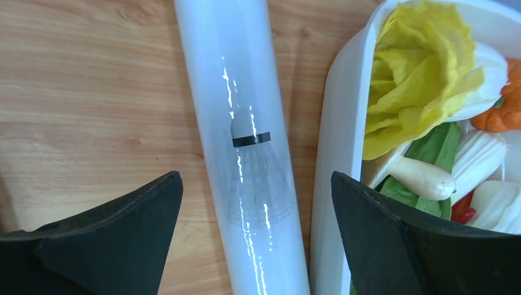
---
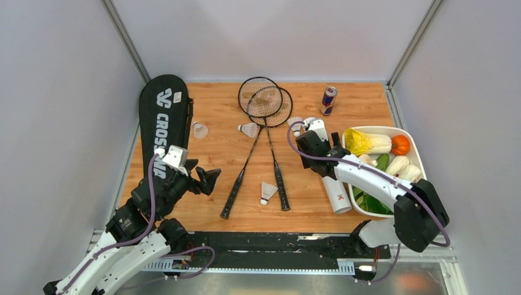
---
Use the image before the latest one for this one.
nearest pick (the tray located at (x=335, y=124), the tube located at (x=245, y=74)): the tube
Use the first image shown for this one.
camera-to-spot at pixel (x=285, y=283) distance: 198 mm
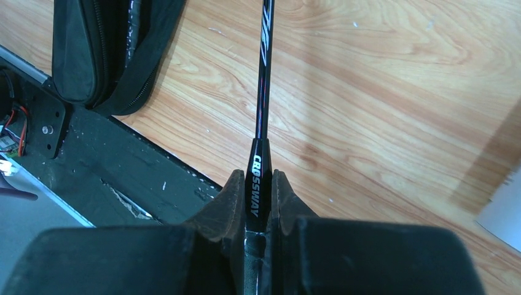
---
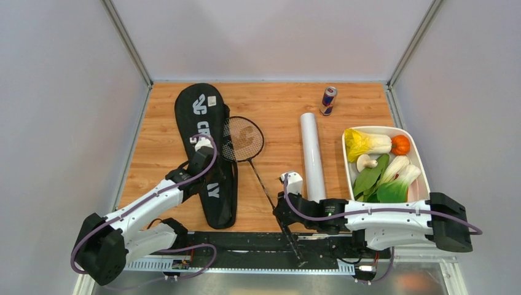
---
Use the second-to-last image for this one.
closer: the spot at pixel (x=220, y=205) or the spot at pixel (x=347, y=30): the spot at pixel (x=220, y=205)
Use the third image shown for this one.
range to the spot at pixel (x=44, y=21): 291 mm
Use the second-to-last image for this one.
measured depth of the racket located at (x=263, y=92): 145 mm
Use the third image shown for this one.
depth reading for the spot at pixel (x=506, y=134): 161 mm
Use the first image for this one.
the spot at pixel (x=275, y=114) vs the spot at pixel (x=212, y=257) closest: the spot at pixel (x=275, y=114)
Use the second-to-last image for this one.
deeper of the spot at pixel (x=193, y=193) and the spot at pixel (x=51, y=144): the spot at pixel (x=51, y=144)
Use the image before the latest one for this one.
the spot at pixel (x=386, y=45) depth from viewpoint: 179 mm
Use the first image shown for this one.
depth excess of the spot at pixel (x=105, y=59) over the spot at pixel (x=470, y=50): 31 mm
